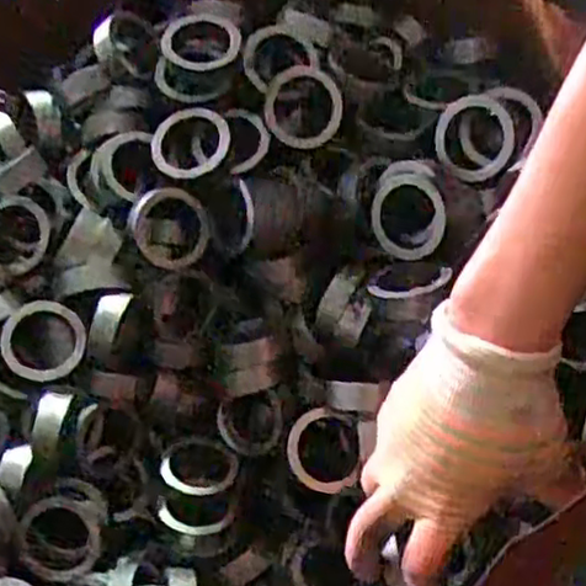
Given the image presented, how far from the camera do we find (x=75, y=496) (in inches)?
20.62

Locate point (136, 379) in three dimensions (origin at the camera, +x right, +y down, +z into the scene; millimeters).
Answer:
(-105, 58, 564)

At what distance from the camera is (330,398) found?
521 mm

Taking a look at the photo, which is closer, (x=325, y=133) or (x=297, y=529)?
(x=297, y=529)

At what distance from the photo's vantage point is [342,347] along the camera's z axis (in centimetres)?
54.3

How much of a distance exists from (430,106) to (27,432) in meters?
0.336

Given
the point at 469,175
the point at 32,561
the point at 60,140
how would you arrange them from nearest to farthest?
the point at 32,561
the point at 469,175
the point at 60,140

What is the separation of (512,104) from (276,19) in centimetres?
17.1

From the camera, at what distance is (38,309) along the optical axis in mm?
547

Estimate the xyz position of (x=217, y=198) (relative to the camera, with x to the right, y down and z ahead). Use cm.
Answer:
(-5.0, -6.2, 56.6)

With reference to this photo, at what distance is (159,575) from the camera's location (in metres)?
0.520

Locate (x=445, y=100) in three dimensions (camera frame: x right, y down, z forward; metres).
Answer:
(0.102, -0.129, 0.584)

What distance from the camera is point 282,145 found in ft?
1.898

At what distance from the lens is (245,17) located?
0.600 m

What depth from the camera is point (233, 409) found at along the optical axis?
56.1 centimetres

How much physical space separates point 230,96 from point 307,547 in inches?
11.77

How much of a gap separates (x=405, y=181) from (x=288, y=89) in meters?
0.108

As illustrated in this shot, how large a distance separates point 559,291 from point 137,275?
0.280 m

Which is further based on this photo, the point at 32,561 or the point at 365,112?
the point at 365,112

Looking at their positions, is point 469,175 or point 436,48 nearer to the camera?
point 469,175

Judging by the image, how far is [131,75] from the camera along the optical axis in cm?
59.0

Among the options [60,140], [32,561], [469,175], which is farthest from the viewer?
[60,140]

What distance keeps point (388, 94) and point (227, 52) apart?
0.373 ft
